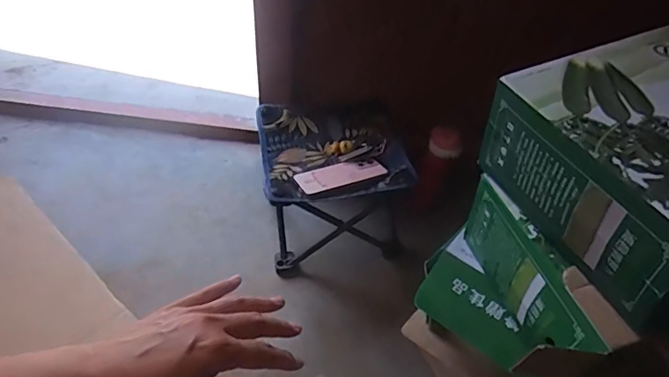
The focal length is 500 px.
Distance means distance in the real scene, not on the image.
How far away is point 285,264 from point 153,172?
0.404 meters

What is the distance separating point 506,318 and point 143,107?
100.8 centimetres

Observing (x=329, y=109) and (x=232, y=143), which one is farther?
(x=232, y=143)

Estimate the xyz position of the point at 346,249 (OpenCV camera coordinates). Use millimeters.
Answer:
(25, 130, 1069)

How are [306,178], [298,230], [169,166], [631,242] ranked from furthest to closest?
[169,166]
[298,230]
[306,178]
[631,242]

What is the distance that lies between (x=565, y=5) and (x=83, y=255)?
3.711ft

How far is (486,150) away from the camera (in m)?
0.630

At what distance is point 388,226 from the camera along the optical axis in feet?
3.545

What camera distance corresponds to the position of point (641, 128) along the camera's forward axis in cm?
49.4

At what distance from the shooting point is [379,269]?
108.3cm

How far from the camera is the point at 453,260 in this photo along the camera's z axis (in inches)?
29.05

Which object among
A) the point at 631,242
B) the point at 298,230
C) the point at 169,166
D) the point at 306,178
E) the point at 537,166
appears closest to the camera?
the point at 631,242

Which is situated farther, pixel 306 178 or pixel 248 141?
pixel 248 141

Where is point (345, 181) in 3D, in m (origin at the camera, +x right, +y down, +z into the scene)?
(0.020, -0.013, 0.902)

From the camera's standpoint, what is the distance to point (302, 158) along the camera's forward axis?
0.977 m

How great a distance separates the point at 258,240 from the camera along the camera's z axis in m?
1.107

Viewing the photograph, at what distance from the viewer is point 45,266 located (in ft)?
3.247

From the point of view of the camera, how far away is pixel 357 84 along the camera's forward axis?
1.096 m

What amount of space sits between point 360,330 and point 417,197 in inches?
11.80

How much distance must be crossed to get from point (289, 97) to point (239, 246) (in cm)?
34.1

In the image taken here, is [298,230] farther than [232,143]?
No

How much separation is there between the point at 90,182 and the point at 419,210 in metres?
0.733

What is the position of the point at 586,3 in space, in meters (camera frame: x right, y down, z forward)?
(0.544, -0.398, 1.086)
